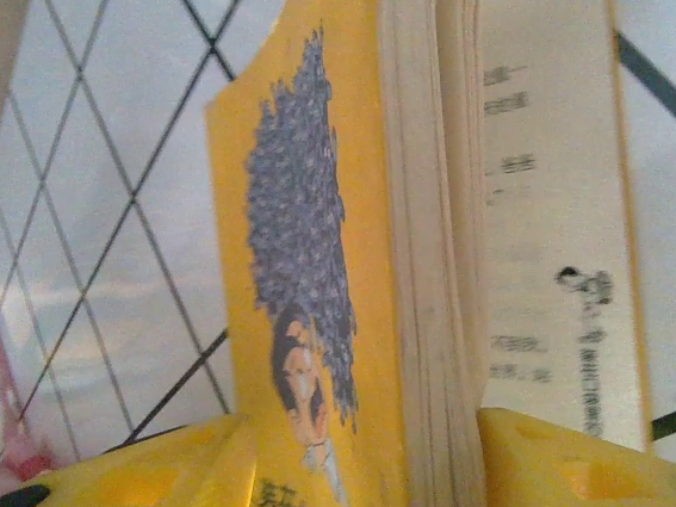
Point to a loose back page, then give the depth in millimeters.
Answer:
(554,210), 114 millimeters

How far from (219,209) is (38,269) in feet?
0.831

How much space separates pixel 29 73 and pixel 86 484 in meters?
0.384

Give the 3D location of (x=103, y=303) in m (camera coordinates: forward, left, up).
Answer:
(0.296, 0.146, -0.031)

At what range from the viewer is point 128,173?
0.263 metres

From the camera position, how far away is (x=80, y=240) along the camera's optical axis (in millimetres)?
313

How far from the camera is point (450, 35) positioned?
0.093 m

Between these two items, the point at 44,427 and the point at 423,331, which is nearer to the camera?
the point at 423,331

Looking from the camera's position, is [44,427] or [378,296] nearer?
[378,296]

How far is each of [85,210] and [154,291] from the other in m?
0.095

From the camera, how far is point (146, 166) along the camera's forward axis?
0.248 meters

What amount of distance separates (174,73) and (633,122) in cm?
19.6

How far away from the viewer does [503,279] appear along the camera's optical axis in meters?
0.120

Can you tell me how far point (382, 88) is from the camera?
8.0cm

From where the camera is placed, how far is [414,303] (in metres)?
0.077

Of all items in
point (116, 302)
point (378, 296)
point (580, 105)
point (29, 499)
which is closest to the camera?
point (29, 499)

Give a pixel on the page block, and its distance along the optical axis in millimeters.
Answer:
(430, 270), 77 millimeters

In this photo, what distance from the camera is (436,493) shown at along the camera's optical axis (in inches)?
2.93

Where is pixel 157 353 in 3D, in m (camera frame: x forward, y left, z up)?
(0.254, 0.097, -0.054)
